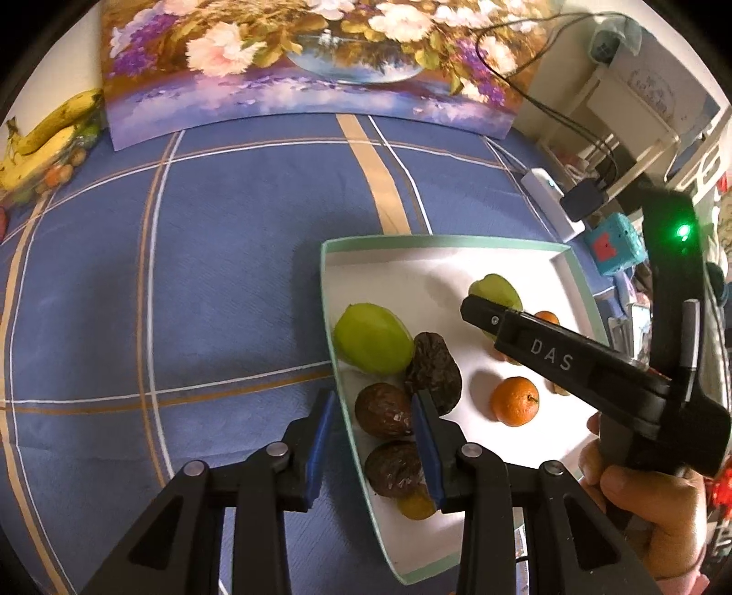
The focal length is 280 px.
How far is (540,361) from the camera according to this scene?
0.092 m

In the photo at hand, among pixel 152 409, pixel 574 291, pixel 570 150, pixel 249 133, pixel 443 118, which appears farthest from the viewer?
pixel 570 150

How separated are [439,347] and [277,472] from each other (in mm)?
133

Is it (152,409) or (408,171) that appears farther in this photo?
(408,171)

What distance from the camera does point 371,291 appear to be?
200mm

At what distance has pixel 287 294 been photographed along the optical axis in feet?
0.607

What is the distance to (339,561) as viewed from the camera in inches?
5.21

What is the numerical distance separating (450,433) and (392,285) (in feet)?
0.458

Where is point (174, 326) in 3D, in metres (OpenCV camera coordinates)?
(-0.132, 0.003, 0.156)

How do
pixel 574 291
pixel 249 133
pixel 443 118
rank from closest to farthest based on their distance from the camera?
1. pixel 249 133
2. pixel 574 291
3. pixel 443 118

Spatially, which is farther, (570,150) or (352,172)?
(570,150)

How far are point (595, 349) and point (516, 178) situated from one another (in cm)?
36.7

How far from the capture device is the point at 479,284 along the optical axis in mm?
178

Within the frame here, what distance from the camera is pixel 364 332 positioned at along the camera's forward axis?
15.3cm

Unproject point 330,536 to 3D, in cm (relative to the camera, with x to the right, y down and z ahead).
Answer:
(-2.5, 13.6, 13.9)

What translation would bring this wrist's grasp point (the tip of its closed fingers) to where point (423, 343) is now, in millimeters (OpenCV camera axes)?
(35, -21, 48)

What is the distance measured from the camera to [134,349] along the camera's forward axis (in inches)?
5.57

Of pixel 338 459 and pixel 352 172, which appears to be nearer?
pixel 338 459

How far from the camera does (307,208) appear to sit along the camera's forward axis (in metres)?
0.210

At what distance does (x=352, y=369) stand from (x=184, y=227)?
0.171m

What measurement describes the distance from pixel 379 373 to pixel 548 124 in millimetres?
650

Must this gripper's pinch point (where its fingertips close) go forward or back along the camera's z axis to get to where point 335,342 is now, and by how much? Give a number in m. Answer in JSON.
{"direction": "forward", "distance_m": 0.029}

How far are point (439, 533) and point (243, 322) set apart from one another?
20.1 centimetres

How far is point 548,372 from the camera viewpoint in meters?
0.088

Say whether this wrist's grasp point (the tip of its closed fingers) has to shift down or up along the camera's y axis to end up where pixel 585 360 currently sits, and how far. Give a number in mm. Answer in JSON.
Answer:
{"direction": "up", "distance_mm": 21}

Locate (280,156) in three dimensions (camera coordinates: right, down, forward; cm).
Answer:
(-8.6, -15.7, 22.4)

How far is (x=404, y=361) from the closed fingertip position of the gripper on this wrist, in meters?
0.040
